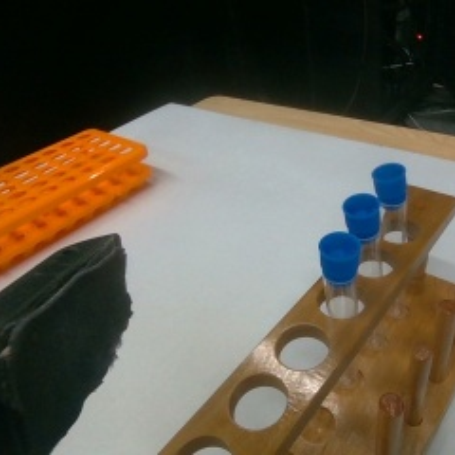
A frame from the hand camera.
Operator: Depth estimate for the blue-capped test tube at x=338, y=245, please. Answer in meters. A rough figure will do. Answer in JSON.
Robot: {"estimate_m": 0.17}
